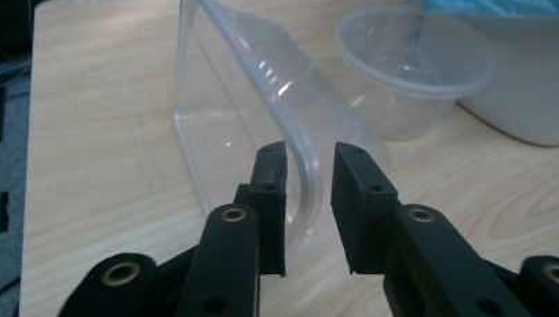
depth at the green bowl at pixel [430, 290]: not in this picture
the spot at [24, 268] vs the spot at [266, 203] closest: the spot at [266, 203]
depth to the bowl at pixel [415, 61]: 32 cm
